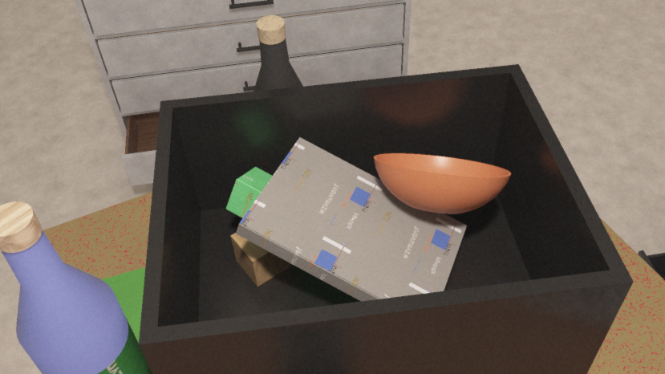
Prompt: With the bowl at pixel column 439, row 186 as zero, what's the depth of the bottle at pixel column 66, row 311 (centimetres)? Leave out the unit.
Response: -15.6

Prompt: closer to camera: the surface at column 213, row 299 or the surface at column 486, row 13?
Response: surface at column 213, row 299

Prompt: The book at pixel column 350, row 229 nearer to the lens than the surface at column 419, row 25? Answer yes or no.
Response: yes

